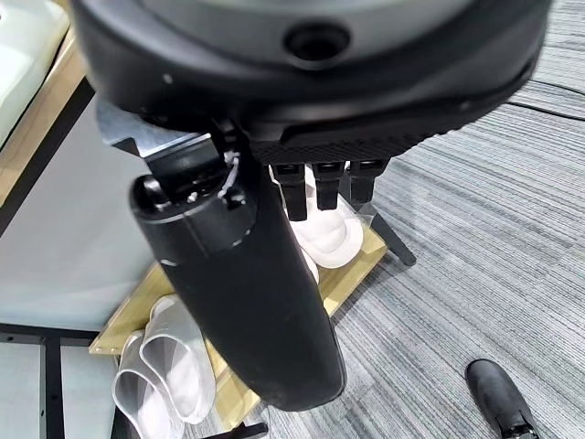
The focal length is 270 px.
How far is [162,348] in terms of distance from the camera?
49.1 centimetres

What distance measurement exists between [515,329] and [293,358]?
0.622 meters

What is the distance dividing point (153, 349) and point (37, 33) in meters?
0.465

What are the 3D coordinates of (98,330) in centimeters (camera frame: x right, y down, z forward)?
(-41.6, 22.5, 59.3)

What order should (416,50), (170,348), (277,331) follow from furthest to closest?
(170,348) > (277,331) > (416,50)

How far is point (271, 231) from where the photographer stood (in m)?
0.064

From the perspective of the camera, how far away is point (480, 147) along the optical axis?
25.38 inches

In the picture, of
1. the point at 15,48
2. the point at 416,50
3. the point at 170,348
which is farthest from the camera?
the point at 170,348

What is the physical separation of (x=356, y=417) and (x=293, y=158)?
2.257 ft

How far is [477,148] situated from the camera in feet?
2.124

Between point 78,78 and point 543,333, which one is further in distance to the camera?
point 543,333

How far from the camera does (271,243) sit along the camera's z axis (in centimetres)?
6.4

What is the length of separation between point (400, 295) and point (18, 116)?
0.660 meters

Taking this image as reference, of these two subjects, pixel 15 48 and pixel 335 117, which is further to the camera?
pixel 15 48

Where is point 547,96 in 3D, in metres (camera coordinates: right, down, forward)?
(0.563, -0.284, 0.603)

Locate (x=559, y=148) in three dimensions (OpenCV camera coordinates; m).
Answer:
(0.550, -0.158, 0.564)

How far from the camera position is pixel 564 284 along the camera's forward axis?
1.633 feet

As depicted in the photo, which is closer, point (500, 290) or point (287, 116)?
point (287, 116)

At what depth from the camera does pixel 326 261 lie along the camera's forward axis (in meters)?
0.395

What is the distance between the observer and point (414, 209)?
677 mm

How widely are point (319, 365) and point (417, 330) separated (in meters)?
0.596

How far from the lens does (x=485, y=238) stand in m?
0.583

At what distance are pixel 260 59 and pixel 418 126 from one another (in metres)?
0.033
